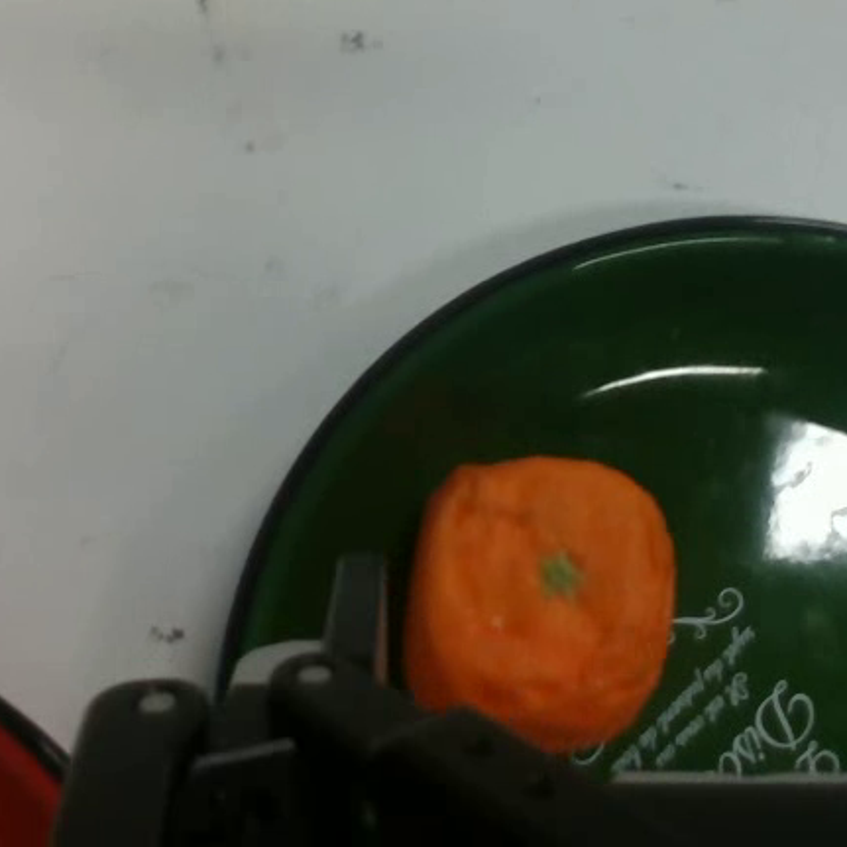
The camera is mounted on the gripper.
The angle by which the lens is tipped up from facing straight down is 17°.
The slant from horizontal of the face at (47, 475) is 0°.
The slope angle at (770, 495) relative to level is 2°.
